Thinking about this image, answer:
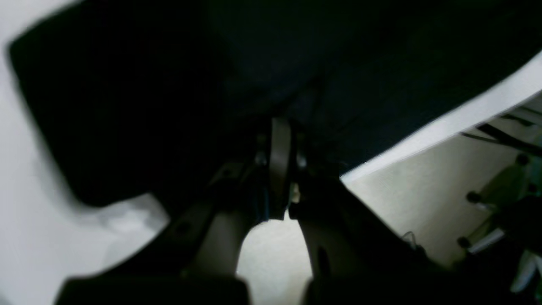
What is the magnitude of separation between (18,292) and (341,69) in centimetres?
30.9

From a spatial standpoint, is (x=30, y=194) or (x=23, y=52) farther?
(x=30, y=194)

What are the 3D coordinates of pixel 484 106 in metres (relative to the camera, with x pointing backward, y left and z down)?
(-0.187, -0.172, -0.040)

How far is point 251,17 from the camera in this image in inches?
5.09

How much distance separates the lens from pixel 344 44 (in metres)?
0.142

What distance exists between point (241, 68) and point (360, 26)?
0.077 metres

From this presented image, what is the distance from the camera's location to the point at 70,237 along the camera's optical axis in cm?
17.1

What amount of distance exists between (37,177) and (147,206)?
69 mm

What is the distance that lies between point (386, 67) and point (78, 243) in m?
0.253

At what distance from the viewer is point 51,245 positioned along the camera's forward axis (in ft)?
0.562

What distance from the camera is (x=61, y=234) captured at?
169 mm

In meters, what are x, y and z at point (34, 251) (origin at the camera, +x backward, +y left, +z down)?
(-0.171, 0.184, 0.074)

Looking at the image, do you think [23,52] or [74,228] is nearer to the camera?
[23,52]

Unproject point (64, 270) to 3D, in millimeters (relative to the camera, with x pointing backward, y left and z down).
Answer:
(-183, 171, 94)

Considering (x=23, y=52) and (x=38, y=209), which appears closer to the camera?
(x=23, y=52)

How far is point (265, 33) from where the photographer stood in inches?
5.25

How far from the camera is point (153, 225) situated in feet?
0.589

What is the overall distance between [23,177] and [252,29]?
174 mm

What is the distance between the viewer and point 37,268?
7.01 inches

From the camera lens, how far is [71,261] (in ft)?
0.591
